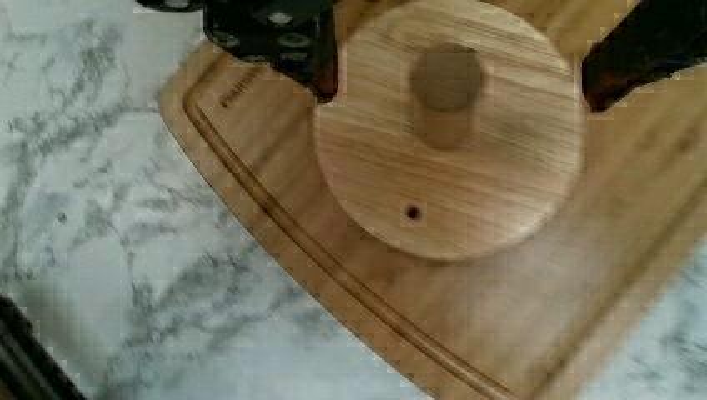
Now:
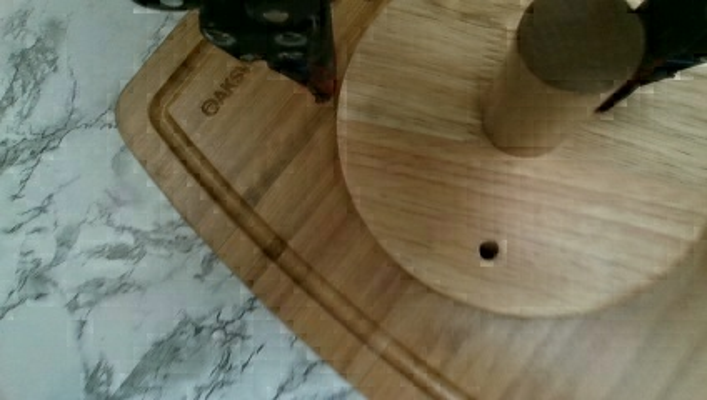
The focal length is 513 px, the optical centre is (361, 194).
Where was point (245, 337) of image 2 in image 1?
[248, 269]
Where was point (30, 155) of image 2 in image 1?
[94, 129]
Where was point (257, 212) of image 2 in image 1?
[258, 179]
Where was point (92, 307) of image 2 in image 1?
[139, 244]
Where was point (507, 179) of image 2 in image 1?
[427, 164]
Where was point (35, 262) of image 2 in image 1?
[98, 209]
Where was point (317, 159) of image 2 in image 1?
[302, 143]
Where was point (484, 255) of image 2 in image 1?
[409, 216]
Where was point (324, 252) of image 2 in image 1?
[304, 210]
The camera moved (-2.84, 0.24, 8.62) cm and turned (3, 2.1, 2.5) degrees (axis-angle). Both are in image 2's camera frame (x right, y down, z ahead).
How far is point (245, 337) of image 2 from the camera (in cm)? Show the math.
In image 1: (248, 269)
Lens distortion: small
Without the rotation = (248, 269) rotated by (-3, -2.1, -2.5) degrees = (231, 303)
Shift in y = 303 - 337 = -34 px
Pixels from centre = 303 - 194 = 109 px
Depth = (focal length · move down - pixels from centre · move ahead) / shift = (513 · 0.24 - 109 · 8.62) / (-34) = (123.12 - 939.58) / (-34) = -816.46 / (-34) = 24.0 cm
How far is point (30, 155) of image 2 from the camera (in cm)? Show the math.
In image 1: (94, 129)
Lens distortion: small
Without the rotation = (94, 129) rotated by (-3, -2.1, -2.5) degrees = (69, 167)
Shift in x = 69 - 30 = 39 px
Pixels from centre = 69 - 361 = -292 px
Depth = (focal length · move right - pixels from centre · move ahead) / shift = (513 · (-2.84) - (-292) · 8.62) / 39 = (-1456.92 - (-2517.04)) / 39 = 1060.12 / 39 = 27.2 cm
